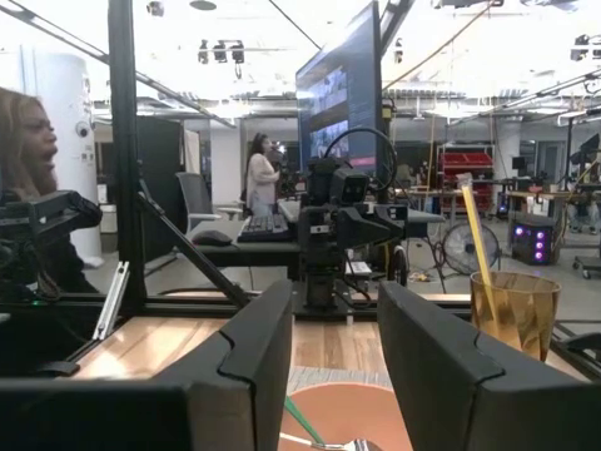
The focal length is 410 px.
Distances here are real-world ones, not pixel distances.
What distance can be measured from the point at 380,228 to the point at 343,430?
28.9cm

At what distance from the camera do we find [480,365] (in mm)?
62

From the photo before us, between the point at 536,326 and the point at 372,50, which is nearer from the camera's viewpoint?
the point at 536,326

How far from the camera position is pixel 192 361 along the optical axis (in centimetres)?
6.3

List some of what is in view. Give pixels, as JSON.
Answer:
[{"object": "table", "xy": [147, 343]}]

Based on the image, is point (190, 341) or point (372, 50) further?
point (372, 50)

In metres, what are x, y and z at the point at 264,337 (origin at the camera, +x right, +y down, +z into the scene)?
(-0.006, 0.020, 0.071)

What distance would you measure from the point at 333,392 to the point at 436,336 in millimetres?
302

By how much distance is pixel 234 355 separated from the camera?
6.5 cm

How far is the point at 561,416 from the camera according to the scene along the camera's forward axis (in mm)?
43

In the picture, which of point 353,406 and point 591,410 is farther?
point 353,406

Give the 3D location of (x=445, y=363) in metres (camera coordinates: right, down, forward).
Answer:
(0.024, 0.023, 0.068)

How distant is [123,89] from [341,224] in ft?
1.232

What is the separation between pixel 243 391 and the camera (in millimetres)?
54

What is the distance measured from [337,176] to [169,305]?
0.331m

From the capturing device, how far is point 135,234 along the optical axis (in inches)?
24.78

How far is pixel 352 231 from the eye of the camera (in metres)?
0.562

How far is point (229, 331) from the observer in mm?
73
